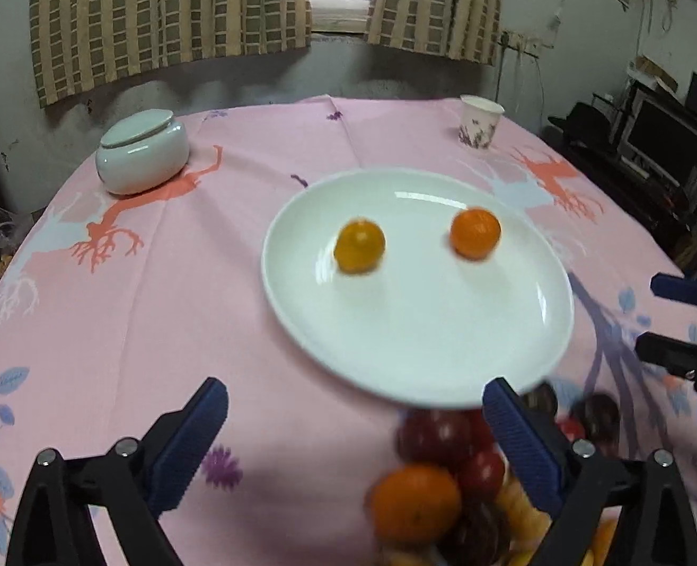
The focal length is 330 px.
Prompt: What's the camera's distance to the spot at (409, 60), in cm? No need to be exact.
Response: It's 92 cm away.

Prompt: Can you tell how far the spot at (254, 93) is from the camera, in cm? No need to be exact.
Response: Looks like 89 cm.

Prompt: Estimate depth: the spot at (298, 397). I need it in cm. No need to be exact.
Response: The spot at (298, 397) sits about 19 cm away.

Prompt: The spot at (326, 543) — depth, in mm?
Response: The spot at (326, 543) sits about 132 mm away.

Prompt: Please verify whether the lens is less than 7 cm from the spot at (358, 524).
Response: nope

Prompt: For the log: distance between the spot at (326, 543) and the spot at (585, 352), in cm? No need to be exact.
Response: About 25 cm apart.

